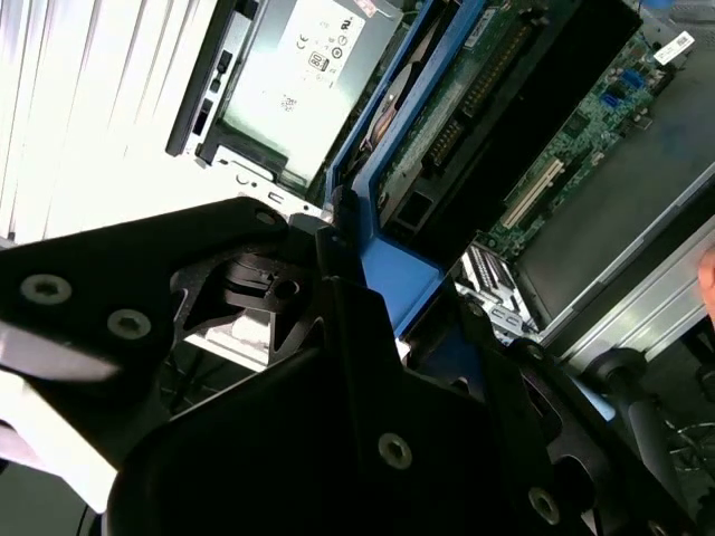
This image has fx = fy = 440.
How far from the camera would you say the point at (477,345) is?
4.3 inches
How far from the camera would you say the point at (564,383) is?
4.5 inches
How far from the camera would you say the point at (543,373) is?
4.6 inches
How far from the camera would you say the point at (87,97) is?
18.0 inches
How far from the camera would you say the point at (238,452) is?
2.4 inches
